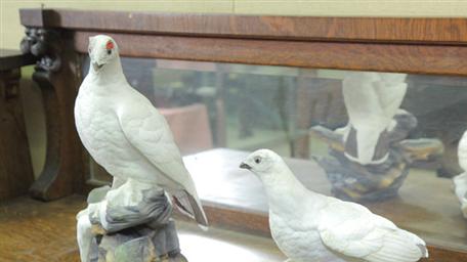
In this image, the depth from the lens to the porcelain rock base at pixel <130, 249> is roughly 1.2 m.
